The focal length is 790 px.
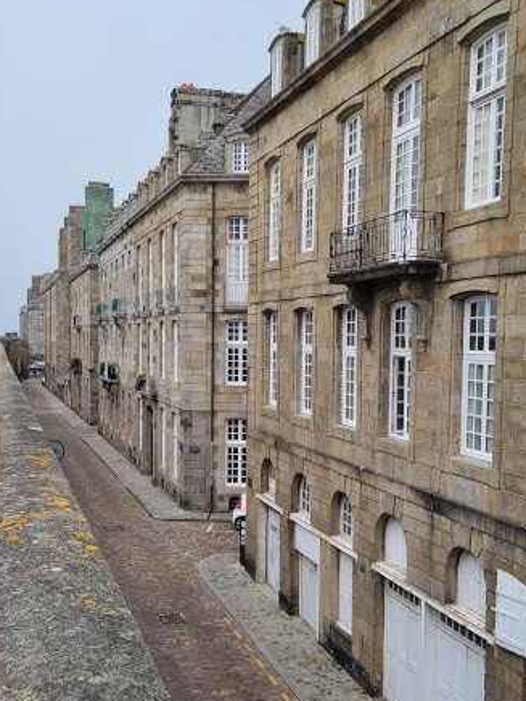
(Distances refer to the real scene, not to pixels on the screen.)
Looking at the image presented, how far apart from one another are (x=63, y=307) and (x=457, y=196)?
65424 millimetres

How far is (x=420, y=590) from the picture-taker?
1212cm

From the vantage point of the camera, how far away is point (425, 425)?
12.0 metres

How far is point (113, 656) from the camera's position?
6453 mm

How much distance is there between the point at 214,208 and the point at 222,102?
8.66 meters

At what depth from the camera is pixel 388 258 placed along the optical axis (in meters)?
12.6

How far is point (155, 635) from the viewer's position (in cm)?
1582

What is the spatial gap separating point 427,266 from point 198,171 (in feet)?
56.7

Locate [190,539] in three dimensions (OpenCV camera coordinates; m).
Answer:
(-2.24, 5.85, 24.17)

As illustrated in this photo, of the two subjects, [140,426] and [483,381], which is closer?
[483,381]

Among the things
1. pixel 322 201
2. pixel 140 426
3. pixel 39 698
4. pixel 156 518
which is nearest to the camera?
pixel 39 698

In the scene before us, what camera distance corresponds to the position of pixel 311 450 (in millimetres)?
16583

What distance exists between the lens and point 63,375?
72.7 m

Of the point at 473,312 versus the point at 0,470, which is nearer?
the point at 473,312

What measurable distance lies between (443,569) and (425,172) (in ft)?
19.6

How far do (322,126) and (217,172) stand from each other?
11.5 metres

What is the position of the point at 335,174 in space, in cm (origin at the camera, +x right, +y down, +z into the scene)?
(141, -344, 1570)

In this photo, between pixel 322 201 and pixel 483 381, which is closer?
pixel 483 381

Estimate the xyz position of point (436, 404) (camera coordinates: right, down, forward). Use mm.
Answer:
(2557, 798, 11705)

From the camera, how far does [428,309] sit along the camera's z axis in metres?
12.0

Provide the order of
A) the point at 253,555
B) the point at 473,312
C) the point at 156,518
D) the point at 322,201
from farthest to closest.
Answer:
the point at 156,518 > the point at 253,555 > the point at 322,201 > the point at 473,312

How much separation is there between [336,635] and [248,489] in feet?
19.8

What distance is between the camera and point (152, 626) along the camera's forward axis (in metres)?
16.3
